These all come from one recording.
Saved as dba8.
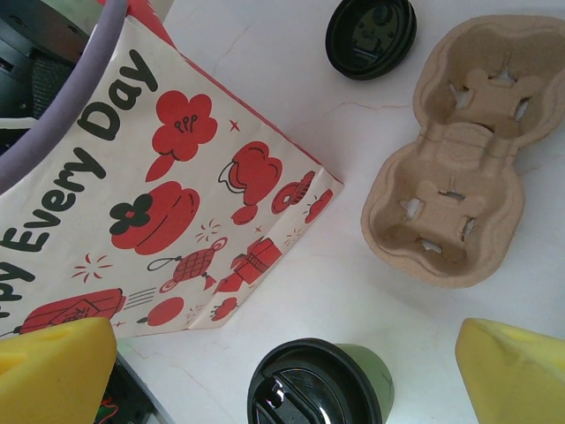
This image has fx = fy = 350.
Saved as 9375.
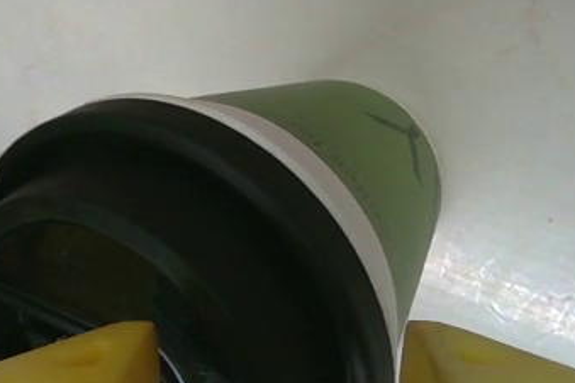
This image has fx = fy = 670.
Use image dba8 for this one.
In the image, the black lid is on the right.
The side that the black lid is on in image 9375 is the left.
